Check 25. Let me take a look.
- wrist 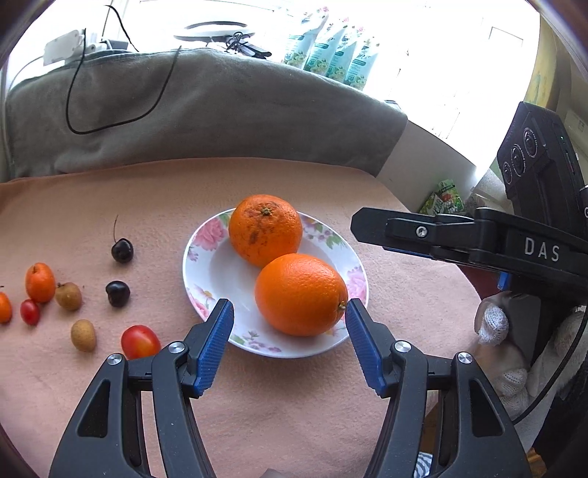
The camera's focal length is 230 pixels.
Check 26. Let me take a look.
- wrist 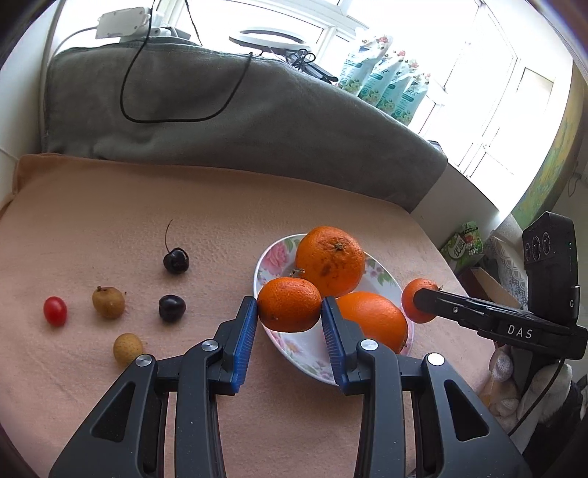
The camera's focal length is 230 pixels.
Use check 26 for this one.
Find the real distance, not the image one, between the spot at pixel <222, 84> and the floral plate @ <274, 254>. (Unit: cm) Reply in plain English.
Close to 23.3 centimeters.
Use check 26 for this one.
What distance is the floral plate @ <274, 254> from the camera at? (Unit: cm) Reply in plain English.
Its depth is about 22.8 centimeters.
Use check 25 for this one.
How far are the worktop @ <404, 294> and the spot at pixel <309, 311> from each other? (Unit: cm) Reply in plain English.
Close to 18.3 centimeters.
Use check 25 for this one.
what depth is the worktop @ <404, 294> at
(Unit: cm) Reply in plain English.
The worktop @ <404, 294> sits about 26.6 centimeters away.
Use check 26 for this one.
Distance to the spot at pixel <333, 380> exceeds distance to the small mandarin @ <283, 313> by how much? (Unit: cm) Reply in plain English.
Close to 3.2 centimeters.
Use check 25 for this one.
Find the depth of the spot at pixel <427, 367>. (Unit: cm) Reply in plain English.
It's roughly 6.2 centimeters from the lens.
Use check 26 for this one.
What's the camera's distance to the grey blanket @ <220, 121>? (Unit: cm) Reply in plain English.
I'd say 26.5 centimeters.
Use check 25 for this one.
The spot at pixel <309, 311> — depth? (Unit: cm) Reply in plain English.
I'd estimate 14.7 centimeters.
